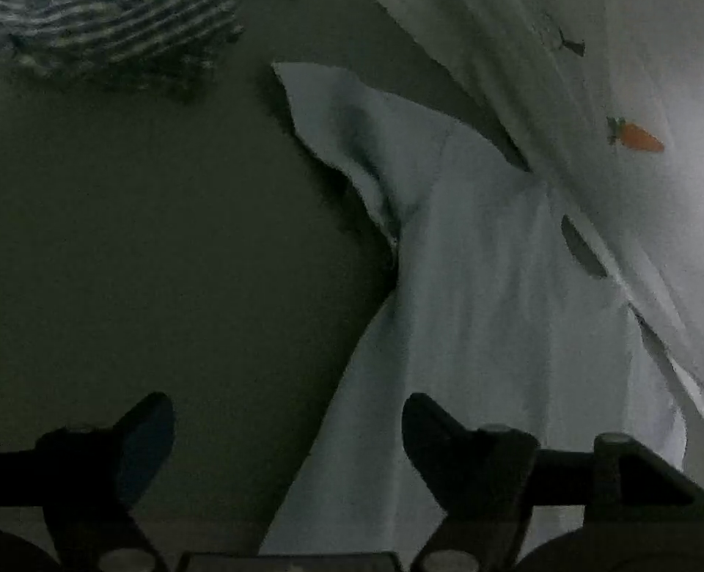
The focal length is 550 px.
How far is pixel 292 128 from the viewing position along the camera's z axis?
1.275 feet

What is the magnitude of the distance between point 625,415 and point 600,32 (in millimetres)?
397

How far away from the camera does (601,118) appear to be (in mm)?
450

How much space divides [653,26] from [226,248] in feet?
1.30

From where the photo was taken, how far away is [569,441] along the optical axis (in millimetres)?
453

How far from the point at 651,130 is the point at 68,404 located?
0.50 m

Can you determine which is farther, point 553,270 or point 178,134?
point 553,270

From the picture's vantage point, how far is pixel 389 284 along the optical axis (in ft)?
1.27

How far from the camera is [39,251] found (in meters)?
0.24

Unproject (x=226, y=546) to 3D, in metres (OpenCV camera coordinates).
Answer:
(-0.059, 0.128, 0.238)

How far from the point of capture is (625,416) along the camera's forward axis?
1.764 feet

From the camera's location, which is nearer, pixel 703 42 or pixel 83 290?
pixel 83 290

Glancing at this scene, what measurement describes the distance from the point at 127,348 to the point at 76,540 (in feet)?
0.67

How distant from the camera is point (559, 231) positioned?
1.842 ft

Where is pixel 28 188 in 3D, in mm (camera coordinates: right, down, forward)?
(-168, -50, 243)

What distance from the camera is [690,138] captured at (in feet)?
1.36

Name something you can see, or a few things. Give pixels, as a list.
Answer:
- shirt (473, 300)

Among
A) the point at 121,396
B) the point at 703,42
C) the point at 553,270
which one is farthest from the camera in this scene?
the point at 553,270
